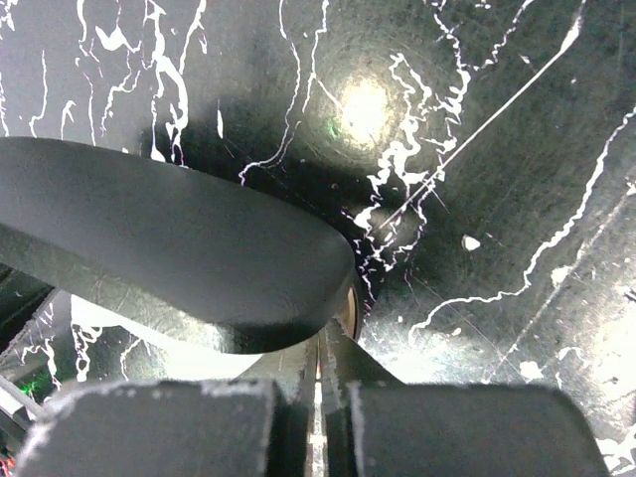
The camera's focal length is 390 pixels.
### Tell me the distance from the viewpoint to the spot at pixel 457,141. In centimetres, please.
11.6 centimetres

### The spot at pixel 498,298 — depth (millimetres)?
128 millimetres

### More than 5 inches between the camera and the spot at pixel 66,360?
yes

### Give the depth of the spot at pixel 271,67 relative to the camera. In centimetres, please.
13.3 centimetres

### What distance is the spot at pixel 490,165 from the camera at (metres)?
0.115 metres

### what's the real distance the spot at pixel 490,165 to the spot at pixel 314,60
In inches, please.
2.6 inches

